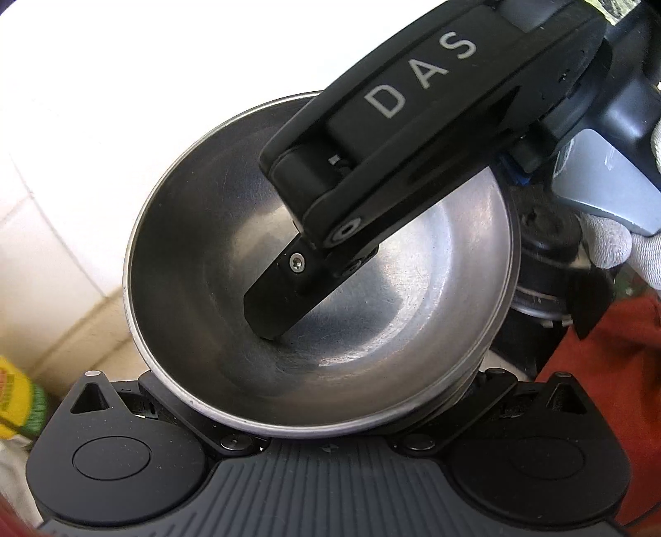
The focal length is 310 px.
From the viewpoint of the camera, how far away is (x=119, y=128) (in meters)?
0.181

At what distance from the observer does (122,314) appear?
0.795 ft

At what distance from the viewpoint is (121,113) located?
0.577ft

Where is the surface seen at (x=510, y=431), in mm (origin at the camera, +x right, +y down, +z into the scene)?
(43, 36, 58)

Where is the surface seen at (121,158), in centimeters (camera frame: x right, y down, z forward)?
(-16.9, -9.9, 19.5)

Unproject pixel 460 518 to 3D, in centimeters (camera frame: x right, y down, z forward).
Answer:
(2.2, 4.0, 3.7)

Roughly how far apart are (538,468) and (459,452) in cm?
1.9

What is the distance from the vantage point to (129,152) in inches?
7.80

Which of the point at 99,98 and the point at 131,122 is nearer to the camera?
the point at 99,98

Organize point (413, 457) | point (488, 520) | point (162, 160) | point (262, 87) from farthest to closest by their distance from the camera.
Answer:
1. point (262, 87)
2. point (162, 160)
3. point (413, 457)
4. point (488, 520)

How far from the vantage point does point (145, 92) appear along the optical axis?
0.592 feet

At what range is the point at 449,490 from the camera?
45 mm

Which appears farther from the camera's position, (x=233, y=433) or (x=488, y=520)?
(x=233, y=433)

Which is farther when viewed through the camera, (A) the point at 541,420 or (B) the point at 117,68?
(B) the point at 117,68

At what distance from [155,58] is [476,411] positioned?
292mm

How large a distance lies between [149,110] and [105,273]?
0.149 m

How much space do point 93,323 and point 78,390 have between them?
0.209 meters

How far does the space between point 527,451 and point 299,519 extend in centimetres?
4.9

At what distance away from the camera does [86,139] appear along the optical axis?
164 millimetres

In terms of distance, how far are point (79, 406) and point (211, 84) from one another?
26.0 cm

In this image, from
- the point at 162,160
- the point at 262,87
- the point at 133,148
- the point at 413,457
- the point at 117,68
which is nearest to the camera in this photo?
the point at 413,457

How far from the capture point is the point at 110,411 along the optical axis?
0.061 meters

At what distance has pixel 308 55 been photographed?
0.261 meters
